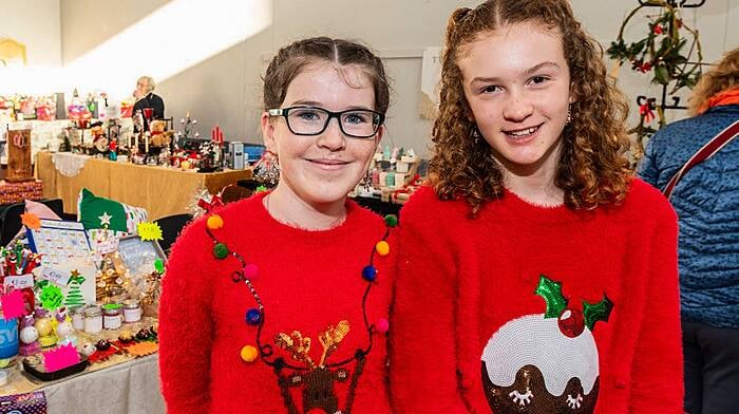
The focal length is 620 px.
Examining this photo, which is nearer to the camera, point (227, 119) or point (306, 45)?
point (306, 45)

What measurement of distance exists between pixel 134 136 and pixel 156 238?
4637mm

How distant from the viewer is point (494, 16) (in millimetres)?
1139

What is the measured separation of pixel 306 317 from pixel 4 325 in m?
0.98

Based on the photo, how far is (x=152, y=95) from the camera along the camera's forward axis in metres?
6.72

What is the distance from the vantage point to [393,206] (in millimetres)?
4391

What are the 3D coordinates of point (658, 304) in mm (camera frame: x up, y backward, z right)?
(-182, -1162, 538)

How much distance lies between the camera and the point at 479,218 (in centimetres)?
119

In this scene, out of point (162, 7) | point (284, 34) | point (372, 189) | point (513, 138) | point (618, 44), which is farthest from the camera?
point (162, 7)

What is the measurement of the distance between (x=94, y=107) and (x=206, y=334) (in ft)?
24.4

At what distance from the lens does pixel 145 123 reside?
648cm

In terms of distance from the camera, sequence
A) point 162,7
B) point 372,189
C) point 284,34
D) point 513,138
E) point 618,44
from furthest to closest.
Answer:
point 162,7 > point 284,34 > point 372,189 > point 618,44 > point 513,138

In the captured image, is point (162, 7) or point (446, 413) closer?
point (446, 413)

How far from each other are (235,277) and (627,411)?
77 centimetres

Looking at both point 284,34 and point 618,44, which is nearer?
point 618,44

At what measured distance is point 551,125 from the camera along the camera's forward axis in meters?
1.13

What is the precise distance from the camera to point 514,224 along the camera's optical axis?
1.18 meters

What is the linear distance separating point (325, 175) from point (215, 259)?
250 mm

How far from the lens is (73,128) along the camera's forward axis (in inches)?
286

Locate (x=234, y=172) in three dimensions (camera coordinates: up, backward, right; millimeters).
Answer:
(316, -5734, -1238)

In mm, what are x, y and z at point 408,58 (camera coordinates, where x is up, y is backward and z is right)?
(1296, -5445, 337)

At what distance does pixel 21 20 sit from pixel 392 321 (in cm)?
999

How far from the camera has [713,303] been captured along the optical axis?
2014mm
